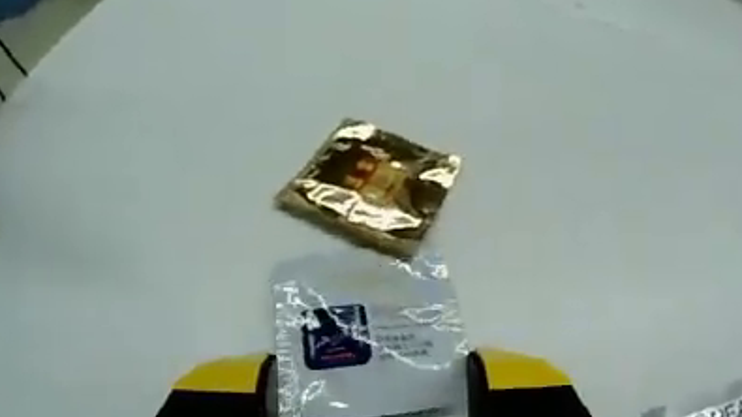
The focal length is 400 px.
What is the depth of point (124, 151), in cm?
18.3
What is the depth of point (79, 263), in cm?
14.2
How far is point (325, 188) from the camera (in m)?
0.17
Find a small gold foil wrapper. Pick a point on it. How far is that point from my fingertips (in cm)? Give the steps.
Where the fingertips would meet: pixel (353, 339), depth ~ 12.4 cm
Small gold foil wrapper: pixel (372, 185), depth ~ 17.5 cm
Ahead = object depth - fingertip depth = 17.5 - 12.4 = 5.1 cm
Right of the fingertips ~ 0.8 cm
Down from the fingertips ~ -5.1 cm
Straight-line distance = sqrt(ahead**2 + right**2 + down**2) = sqrt(5.1**2 + 0.8**2 + (-5.1)**2) = 7.3 cm
